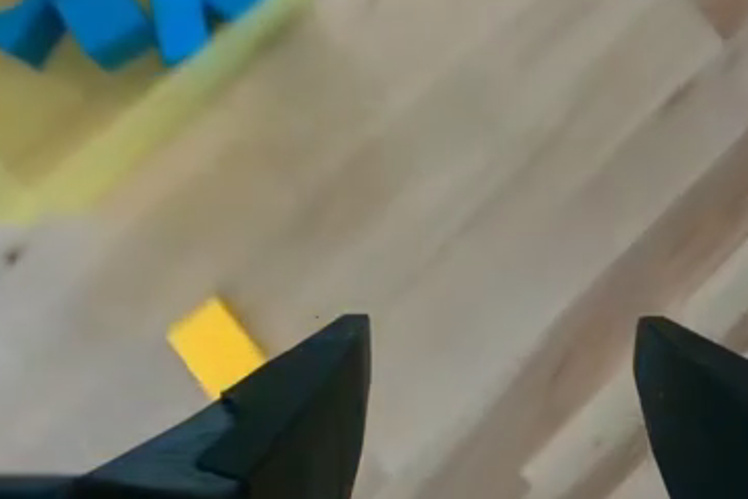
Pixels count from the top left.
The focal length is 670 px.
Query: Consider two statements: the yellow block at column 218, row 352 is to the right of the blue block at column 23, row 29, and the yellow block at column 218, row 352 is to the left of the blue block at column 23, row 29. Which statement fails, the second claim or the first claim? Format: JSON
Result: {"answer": "the second claim"}
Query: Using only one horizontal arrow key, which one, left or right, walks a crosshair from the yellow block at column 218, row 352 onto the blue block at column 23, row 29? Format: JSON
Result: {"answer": "left"}
